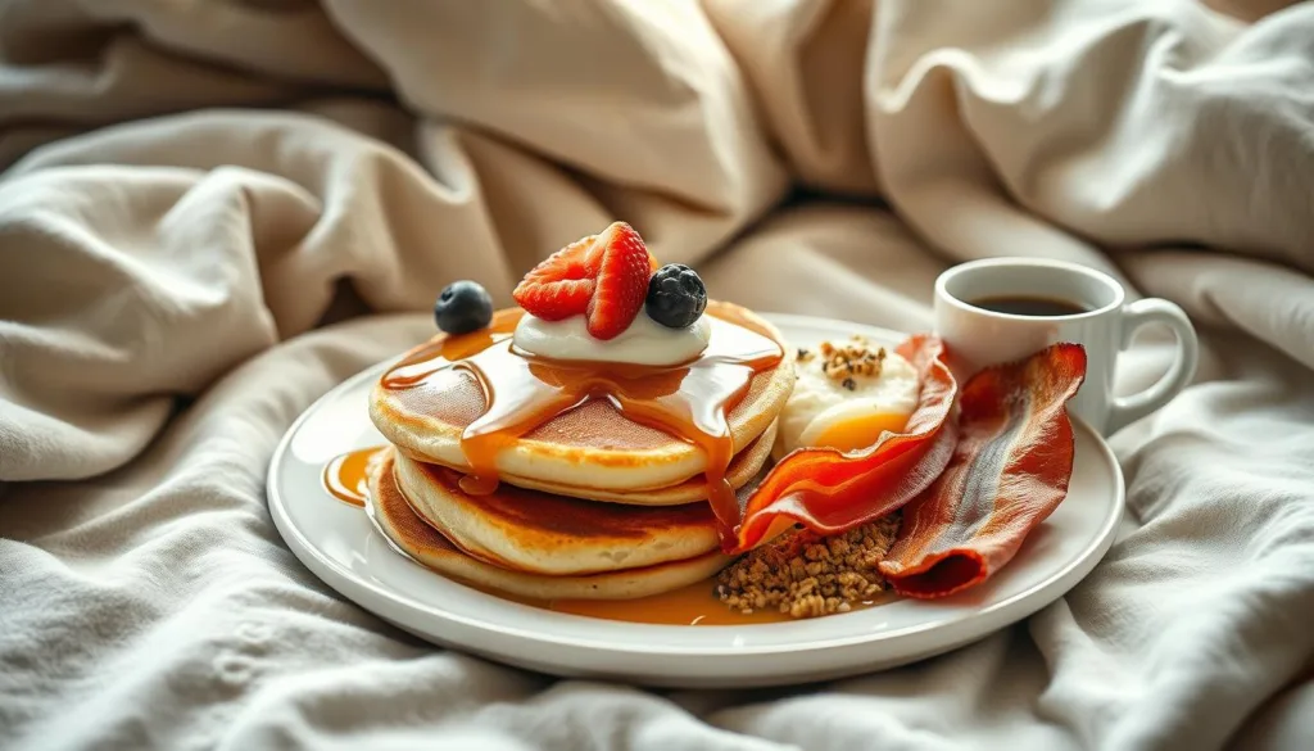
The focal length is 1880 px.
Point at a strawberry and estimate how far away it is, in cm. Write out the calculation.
Location: (619, 280)
Edge pixels: (607, 338), (628, 225)
Size in the image = √((628 - 607)² + (338 - 225)²) = 115 px
True size ≈ 3.7 cm
Depth = focal length · true size / size in the image = 1880 · 3.7 / 115 = 60.5 cm
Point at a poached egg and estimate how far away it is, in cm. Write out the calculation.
Location: (847, 397)
Edge pixels: (779, 429), (916, 369)
Size in the image = √((916 - 779)² + (429 - 369)²) = 150 px
True size ≈ 5.1 cm
Depth = focal length · true size / size in the image = 1880 · 5.1 / 150 = 63.9 cm
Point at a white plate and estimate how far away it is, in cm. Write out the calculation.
Location: (670, 645)
Edge pixels: (289, 546), (1072, 586)
Size in the image = √((1072 - 289)² + (586 - 546)²) = 784 px
True size ≈ 23.0 cm
Depth = focal length · true size / size in the image = 1880 · 23.0 / 784 = 55.2 cm
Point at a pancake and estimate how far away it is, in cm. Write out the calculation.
Location: (575, 431)
Edge pixels: (385, 435), (775, 416)
Size in the image = √((775 - 385)² + (435 - 416)²) = 390 px
True size ≈ 12.0 cm
Depth = focal length · true size / size in the image = 1880 · 12.0 / 390 = 57.8 cm
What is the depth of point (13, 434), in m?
0.605
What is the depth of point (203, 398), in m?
0.691
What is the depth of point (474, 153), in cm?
79.9
